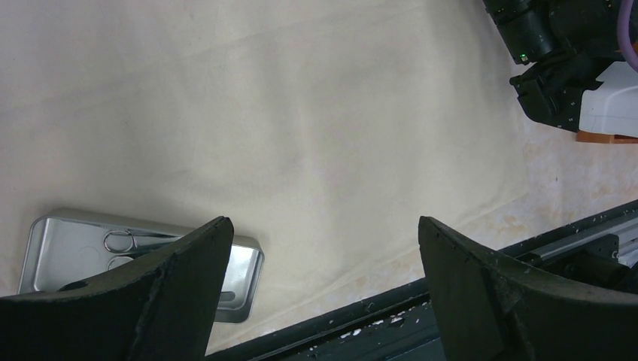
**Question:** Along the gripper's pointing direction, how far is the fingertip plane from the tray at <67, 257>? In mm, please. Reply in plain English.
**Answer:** The forward offset of the tray at <67, 257> from the gripper's fingertips along the approach axis is 58 mm.

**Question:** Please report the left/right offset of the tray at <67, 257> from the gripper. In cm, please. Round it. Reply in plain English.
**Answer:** In the left-right direction, the tray at <67, 257> is displaced from the claw by 24 cm to the left.

